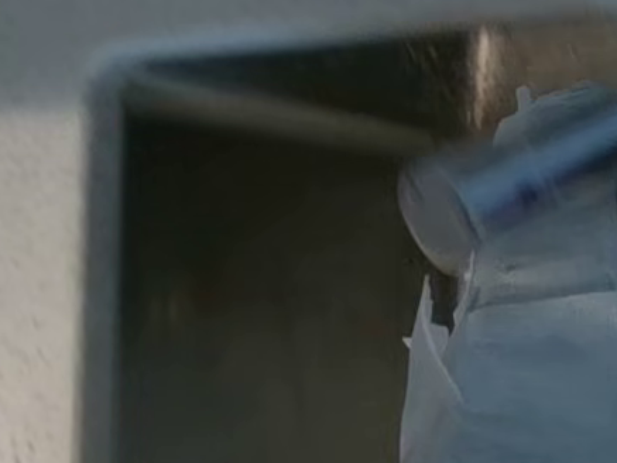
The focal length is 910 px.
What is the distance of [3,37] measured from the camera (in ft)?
1.051

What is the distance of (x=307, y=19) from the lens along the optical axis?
232 mm

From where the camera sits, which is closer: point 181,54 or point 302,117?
point 181,54

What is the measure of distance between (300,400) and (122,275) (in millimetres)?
106

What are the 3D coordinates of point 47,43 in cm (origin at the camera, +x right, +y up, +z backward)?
(-7.9, 6.0, -30.6)

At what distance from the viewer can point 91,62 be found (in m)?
0.292

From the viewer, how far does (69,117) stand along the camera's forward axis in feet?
0.991

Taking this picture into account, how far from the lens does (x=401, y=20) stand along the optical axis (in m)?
0.214

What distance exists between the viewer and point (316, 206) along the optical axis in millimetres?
395

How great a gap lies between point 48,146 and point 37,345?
0.063m

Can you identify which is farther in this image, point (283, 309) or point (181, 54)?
point (283, 309)

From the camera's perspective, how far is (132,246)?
0.326 metres

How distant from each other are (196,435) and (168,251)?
0.070 m

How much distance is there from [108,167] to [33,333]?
0.058 meters

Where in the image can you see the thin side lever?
(599, 146)

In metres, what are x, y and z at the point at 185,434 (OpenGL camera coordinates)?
(-0.041, -0.072, -0.348)

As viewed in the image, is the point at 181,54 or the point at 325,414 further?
the point at 325,414

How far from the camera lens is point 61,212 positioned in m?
0.308
